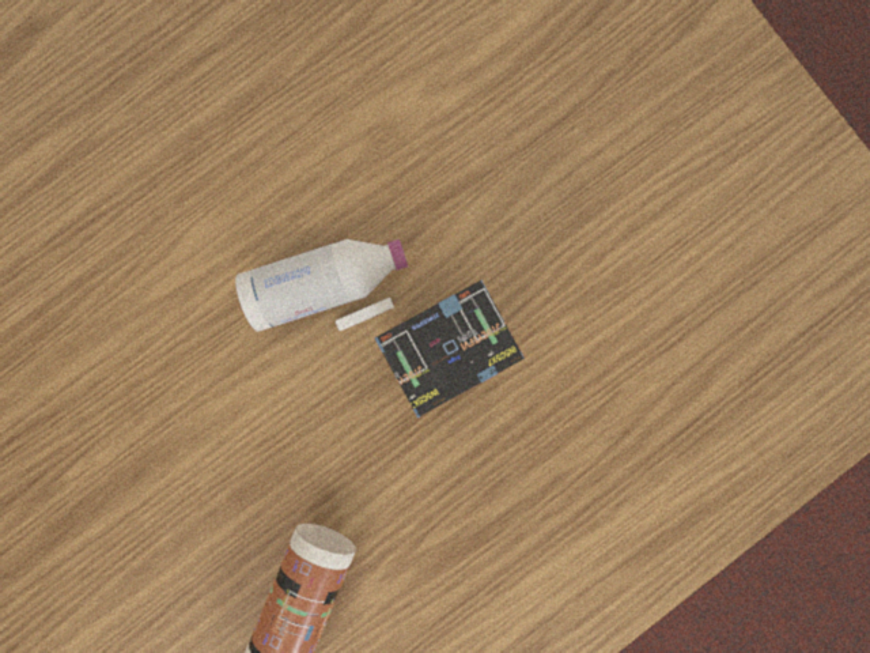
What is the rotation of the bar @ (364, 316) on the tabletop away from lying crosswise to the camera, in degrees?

24 deg

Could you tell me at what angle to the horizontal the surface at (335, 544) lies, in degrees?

90 deg

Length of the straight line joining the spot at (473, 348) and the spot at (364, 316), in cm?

20.9 cm

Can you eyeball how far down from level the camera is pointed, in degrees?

87 deg

